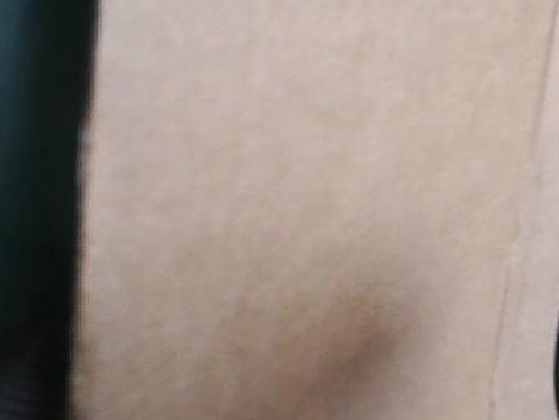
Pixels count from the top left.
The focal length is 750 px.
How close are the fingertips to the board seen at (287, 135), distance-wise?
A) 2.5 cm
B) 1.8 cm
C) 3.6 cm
C
